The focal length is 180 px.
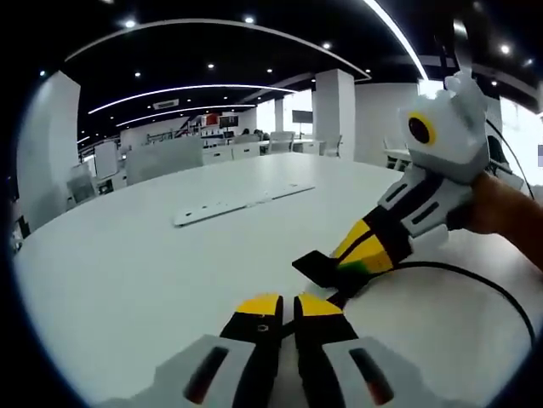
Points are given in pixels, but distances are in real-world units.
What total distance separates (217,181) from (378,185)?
44.2cm

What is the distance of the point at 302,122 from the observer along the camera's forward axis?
428.7 centimetres

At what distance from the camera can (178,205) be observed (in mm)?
349

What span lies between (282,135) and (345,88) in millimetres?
2714

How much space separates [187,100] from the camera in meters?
5.384

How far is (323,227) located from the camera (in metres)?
0.233

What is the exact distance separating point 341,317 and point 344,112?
4631 millimetres

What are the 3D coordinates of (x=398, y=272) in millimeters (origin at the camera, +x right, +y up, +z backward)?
(125, -67, -136)

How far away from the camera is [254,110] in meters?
6.358

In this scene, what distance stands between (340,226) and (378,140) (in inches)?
206.28

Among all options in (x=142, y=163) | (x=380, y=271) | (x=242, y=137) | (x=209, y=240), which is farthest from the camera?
(x=242, y=137)

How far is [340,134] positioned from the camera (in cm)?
380.6

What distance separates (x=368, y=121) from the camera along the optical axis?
168.46 inches

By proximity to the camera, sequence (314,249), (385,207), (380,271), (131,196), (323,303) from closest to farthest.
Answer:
(323,303) → (380,271) → (385,207) → (314,249) → (131,196)

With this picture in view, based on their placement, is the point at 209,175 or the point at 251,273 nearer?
the point at 251,273

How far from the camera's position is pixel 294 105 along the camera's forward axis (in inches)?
242.34

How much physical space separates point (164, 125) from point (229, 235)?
26.166 ft

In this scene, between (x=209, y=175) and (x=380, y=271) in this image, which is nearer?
(x=380, y=271)

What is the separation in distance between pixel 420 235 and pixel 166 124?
8137 millimetres

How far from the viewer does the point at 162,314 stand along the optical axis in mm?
110

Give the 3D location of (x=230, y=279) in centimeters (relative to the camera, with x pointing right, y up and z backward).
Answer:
(-3.9, -7.0, -15.4)

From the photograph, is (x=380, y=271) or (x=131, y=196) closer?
(x=380, y=271)

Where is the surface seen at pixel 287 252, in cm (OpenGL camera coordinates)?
(1.7, -5.3, -19.0)
